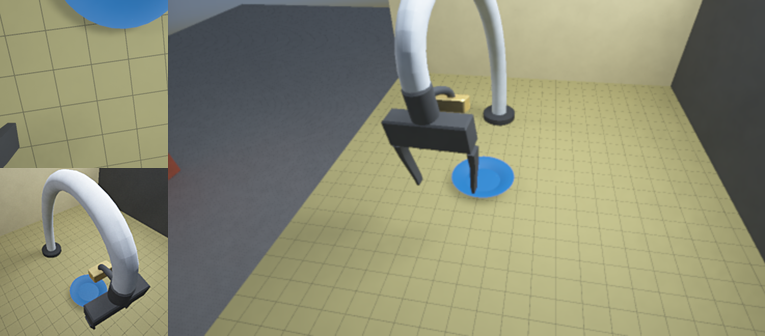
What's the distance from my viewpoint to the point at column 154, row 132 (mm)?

238 mm.

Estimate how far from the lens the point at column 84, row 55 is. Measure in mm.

229 mm.

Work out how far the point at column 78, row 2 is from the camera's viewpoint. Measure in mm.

206 mm.

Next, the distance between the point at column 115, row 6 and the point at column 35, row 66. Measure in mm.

104 mm.

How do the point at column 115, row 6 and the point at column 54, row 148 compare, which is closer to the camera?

The point at column 115, row 6.

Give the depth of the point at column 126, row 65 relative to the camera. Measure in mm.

227 mm.

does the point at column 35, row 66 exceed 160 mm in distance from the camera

Yes.

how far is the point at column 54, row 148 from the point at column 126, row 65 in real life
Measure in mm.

128 mm.

